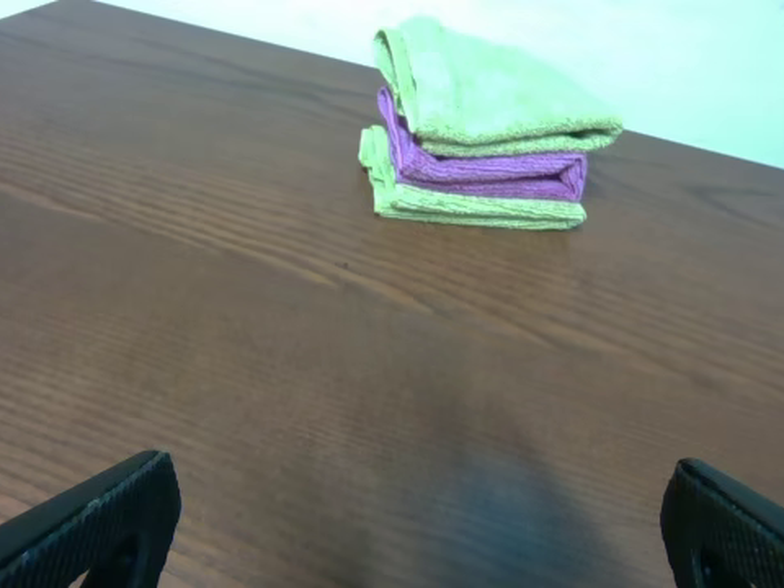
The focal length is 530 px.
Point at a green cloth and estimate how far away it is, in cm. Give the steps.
Position in the image: (487, 103)
Opposite edges: (377, 66), (603, 146)
Apparent size = sqrt((603 - 377)^2 + (146 - 66)^2) = 240 px
Physical size ≈ 16.6 cm
Depth = focal length * physical size / apparent size = 530 * 16.6 / 240 = 36.7 cm
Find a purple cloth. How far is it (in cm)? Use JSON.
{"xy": [541, 177], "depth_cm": 37.8}
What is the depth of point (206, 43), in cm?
57.1
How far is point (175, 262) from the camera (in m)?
0.325
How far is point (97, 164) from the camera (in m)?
0.385
